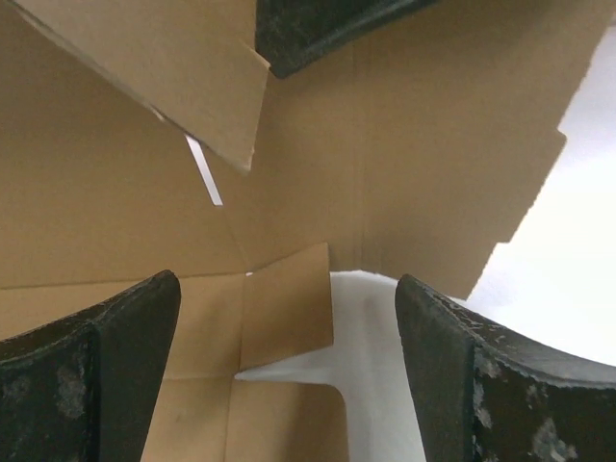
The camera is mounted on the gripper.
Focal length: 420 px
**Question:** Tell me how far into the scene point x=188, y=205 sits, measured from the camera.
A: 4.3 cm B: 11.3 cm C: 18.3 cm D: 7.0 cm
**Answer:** C: 18.3 cm

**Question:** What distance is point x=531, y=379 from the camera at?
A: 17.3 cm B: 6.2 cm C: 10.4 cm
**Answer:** B: 6.2 cm

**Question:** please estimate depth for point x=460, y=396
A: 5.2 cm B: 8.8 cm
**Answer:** B: 8.8 cm

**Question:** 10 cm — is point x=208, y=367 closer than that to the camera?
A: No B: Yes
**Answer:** A: No

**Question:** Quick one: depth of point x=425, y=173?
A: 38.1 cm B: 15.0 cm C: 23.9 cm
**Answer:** B: 15.0 cm

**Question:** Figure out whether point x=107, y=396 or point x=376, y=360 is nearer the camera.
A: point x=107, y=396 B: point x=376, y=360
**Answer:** A: point x=107, y=396

